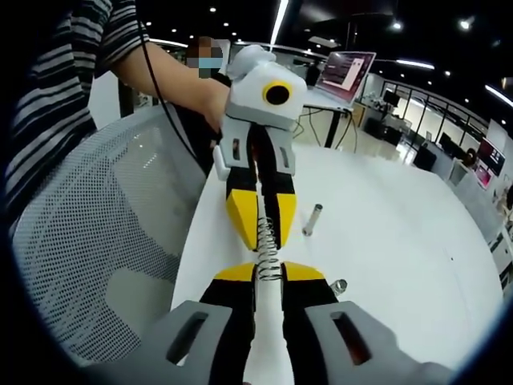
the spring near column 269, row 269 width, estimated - 15 millimetres
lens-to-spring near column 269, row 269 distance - 121 millimetres
